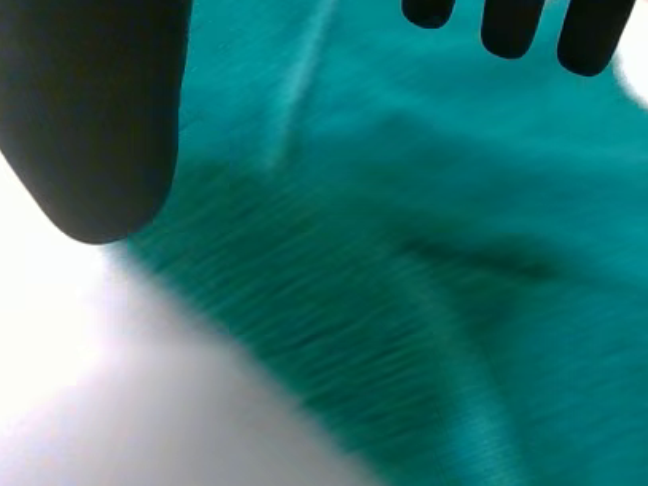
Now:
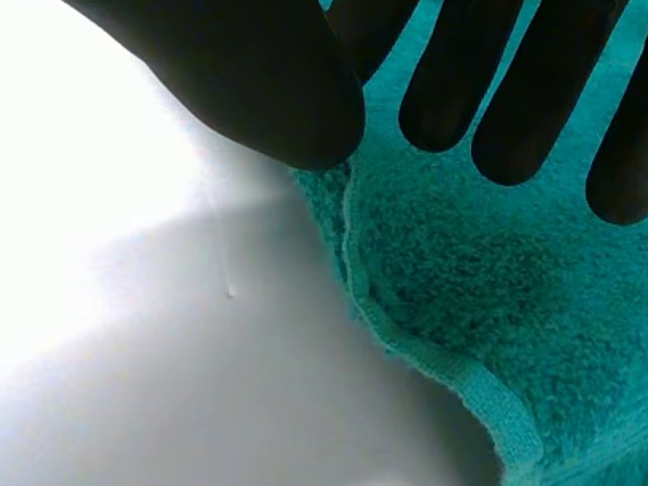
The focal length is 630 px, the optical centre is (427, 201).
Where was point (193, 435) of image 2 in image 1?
out of view
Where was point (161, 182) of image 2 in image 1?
[112, 359]
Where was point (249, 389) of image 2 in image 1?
out of view
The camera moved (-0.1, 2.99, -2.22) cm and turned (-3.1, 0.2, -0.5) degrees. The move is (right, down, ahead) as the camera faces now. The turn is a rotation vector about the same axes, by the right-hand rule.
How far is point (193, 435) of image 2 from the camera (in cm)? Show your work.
Match in image 1: out of view, so can't triangulate
Depth: about 12.3 cm
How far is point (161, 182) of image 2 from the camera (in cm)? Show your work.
Match in image 1: (112, 359)
Lens distortion: small
With the camera's turn undone = (112, 359) rotated by (3.1, -0.2, 0.5) degrees = (112, 321)
Parallax in y = 321 - 182 = 139 px
Pixels from centre = 321 - 201 = 120 px
Depth = (focal length * move down - pixels from centre * move ahead) / parallax = (630 * 2.99 - 120 * (-2.22)) / 139 = (1883.7 - (-266.4)) / 139 = 2150.1 / 139 = 15.5 cm
